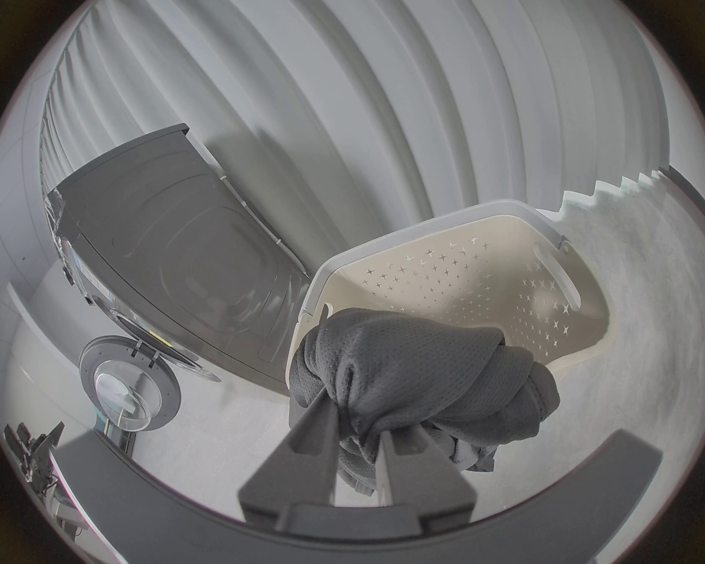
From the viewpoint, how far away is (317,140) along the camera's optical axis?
505 mm

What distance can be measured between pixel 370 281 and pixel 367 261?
0.170 feet

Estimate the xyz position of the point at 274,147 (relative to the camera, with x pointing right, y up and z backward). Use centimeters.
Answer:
(-24.1, 41.5, -49.2)

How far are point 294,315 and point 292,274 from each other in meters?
0.133

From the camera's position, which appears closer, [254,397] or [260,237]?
[260,237]

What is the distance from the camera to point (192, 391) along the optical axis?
0.983 meters

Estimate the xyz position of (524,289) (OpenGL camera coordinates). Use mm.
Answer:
(306, -14, -269)

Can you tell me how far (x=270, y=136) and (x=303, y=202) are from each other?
251mm

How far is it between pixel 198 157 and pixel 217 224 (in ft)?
0.675

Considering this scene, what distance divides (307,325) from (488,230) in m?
0.338

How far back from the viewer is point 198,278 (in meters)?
0.325

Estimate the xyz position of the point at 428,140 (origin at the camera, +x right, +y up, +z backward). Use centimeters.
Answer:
(22.0, 40.9, -45.6)

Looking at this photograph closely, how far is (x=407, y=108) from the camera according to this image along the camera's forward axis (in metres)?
0.409

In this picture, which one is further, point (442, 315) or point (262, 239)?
point (262, 239)

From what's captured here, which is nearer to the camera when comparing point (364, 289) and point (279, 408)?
point (364, 289)

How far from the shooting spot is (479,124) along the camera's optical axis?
0.398 metres

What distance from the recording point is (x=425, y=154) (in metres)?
0.494

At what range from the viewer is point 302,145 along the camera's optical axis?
491 millimetres

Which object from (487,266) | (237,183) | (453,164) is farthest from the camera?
(237,183)

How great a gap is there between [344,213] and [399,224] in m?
0.203

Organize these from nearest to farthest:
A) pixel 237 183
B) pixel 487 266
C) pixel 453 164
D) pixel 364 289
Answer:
pixel 487 266 < pixel 364 289 < pixel 453 164 < pixel 237 183

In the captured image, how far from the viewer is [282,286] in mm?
543

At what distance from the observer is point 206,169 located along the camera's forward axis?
1.247 feet
